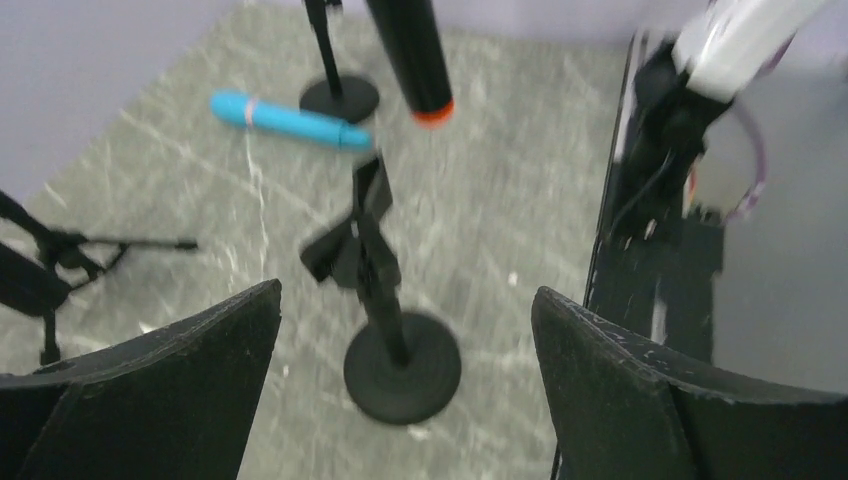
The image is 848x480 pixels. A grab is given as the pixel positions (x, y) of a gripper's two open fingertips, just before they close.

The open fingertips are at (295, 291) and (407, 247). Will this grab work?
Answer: Yes

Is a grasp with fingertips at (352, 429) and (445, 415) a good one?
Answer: No

